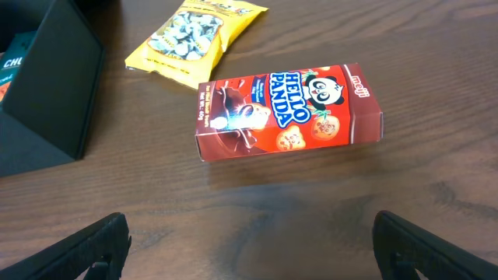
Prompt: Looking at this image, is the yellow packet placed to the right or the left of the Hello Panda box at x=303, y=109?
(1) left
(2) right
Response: (1) left

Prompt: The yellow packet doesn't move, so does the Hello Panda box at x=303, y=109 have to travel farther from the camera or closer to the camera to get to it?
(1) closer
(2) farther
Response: (2) farther

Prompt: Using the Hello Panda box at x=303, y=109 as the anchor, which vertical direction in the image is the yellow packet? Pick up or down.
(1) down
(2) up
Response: (2) up

